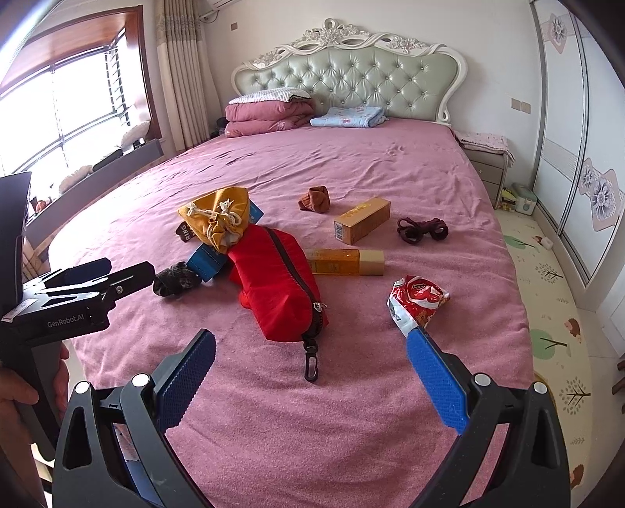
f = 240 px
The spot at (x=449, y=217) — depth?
43.5 cm from the camera.
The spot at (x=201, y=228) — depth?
32.4 cm from the camera.
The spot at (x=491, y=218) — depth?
44.0 cm from the camera.
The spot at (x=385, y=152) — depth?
82.9 cm from the camera.
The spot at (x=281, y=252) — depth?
31.9 cm from the camera.
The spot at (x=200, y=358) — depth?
9.2 cm from the camera.
